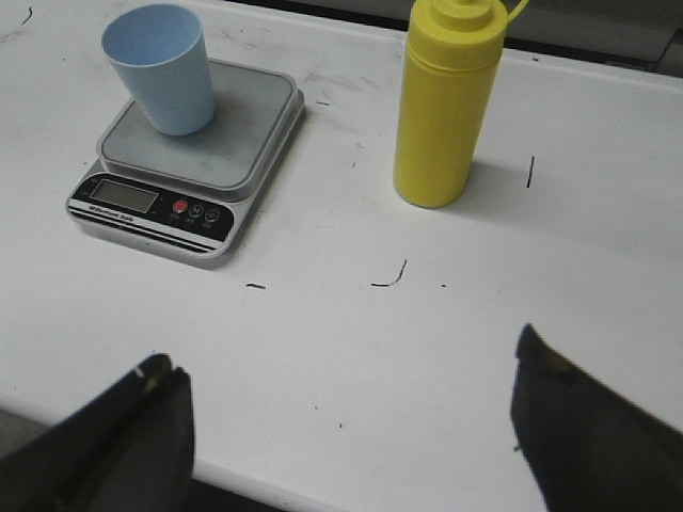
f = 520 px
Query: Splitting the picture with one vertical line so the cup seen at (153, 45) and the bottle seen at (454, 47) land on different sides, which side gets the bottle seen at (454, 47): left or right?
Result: Right
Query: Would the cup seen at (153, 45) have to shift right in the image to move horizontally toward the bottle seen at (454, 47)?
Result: Yes
